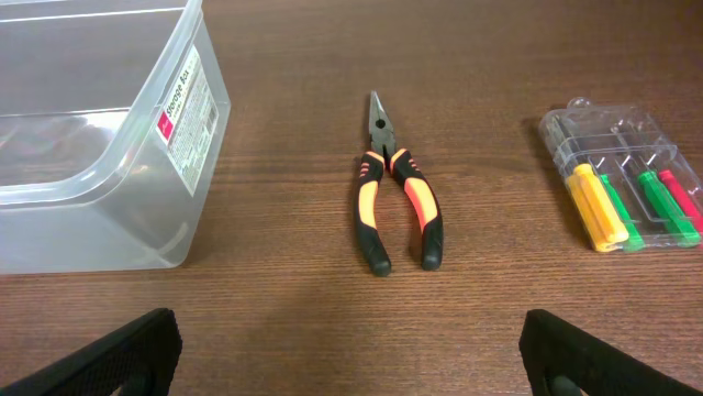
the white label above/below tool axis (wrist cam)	Up by 2.4 cm
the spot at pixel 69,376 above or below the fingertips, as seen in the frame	Below
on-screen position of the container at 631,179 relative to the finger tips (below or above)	Above
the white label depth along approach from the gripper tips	15.4 cm
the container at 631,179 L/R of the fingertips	Right
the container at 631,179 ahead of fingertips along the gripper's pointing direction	15.3 cm
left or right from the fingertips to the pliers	Right
